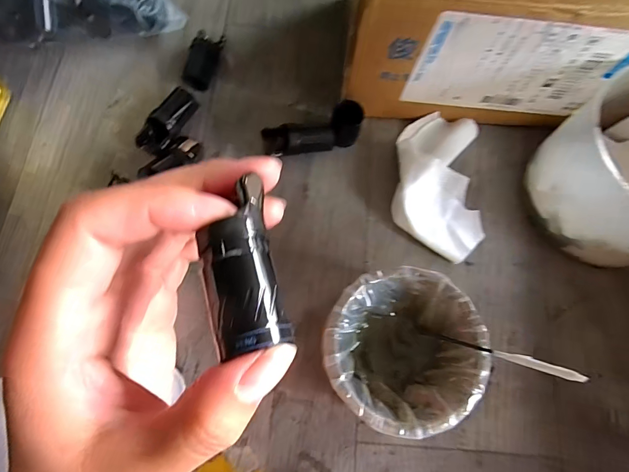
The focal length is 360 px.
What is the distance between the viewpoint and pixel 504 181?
0.910ft

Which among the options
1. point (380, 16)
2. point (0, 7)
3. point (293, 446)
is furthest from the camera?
point (0, 7)

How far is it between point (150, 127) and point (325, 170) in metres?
0.132

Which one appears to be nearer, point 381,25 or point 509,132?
point 381,25

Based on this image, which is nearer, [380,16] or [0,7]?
[380,16]

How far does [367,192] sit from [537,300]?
0.458 ft

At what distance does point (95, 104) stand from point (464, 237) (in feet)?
0.970

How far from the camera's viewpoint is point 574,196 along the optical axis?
228 millimetres

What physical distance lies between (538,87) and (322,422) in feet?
0.857

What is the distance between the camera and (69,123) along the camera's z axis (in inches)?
10.93

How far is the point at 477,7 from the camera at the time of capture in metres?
0.190

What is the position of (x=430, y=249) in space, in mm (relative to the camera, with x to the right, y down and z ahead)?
(82, 9, 258)

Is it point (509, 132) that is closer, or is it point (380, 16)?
point (380, 16)

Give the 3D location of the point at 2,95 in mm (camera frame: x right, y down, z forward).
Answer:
(-236, -106, 274)

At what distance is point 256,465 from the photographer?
21.7cm

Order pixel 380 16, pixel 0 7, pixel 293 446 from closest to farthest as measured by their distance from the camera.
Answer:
pixel 380 16 → pixel 293 446 → pixel 0 7

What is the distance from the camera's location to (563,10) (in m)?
0.190

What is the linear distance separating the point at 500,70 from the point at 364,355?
0.650 ft

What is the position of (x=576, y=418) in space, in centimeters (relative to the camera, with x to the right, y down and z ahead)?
(16.6, 11.6, 23.0)

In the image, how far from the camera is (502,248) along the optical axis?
0.856 feet

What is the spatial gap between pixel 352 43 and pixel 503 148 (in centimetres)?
15.0

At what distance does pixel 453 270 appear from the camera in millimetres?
256

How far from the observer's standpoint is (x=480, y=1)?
187mm
